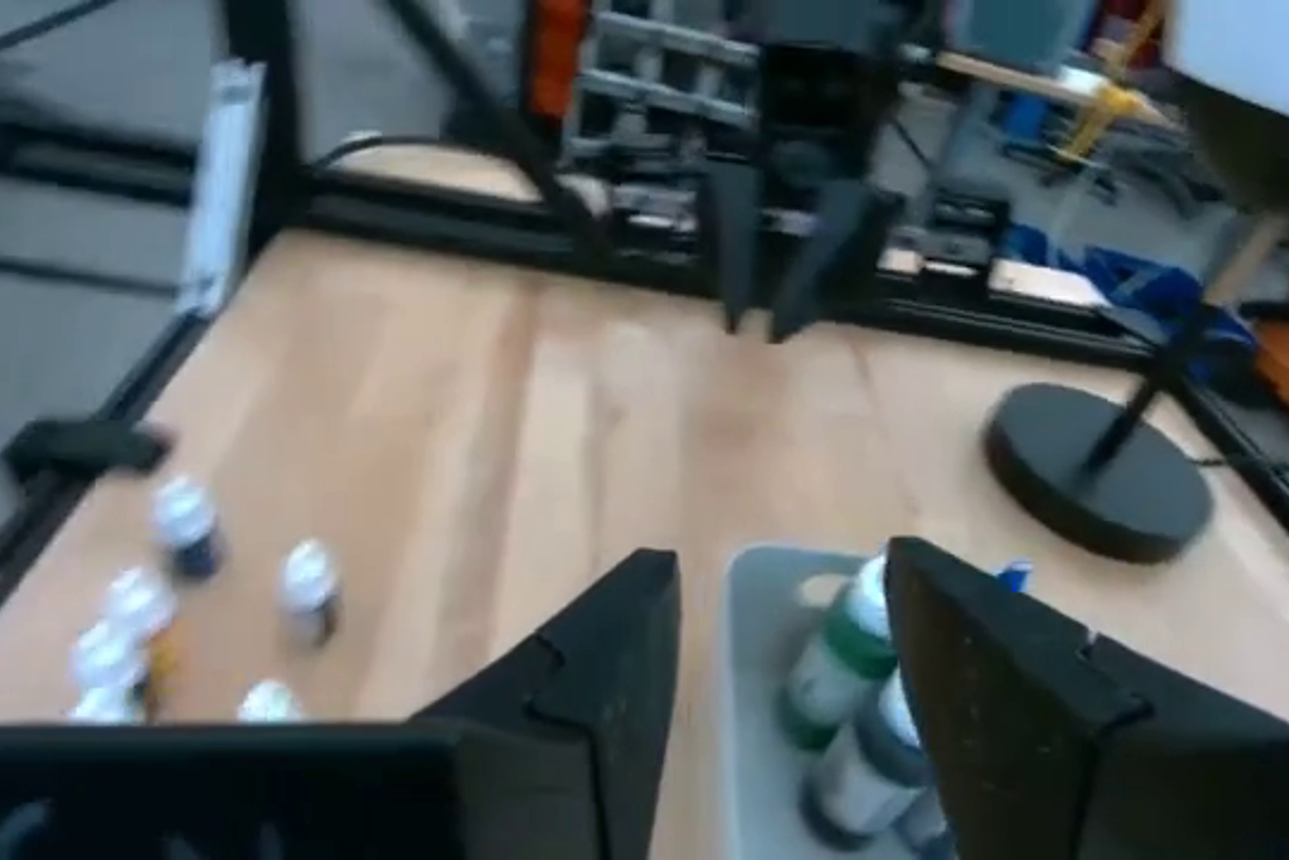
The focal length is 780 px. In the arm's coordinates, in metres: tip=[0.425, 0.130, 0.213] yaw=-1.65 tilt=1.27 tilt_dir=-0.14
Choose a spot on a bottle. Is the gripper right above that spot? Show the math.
Bottle: pixel (867, 777)
Going straight down, the gripper lands: below the image
Gap right in the image ≈ 0.078 m
Gap up in the image ≈ 0.064 m
Image right, in the arm's axes = (cos(yaw), sin(yaw)) = (cos(-1.65), sin(-1.65)) = (-0.079, -0.997)
Image up, in the arm's axes = (-sin(yaw), cos(yaw)) = (0.997, -0.079)
Move = gap right * image right + gap up * image up = 0.078 * (-0.079, -0.997) + 0.064 * (0.997, -0.079) = (0.058, -0.083) m
Goal = tip + move = (0.425, 0.130) + (0.058, -0.083) = (0.483, 0.047) m
Length of the move = sqrt(0.058^2 + (-0.083)^2) = 0.101 m
Lined up (within 0.02 m)? 0.101 >= 0.02, so no
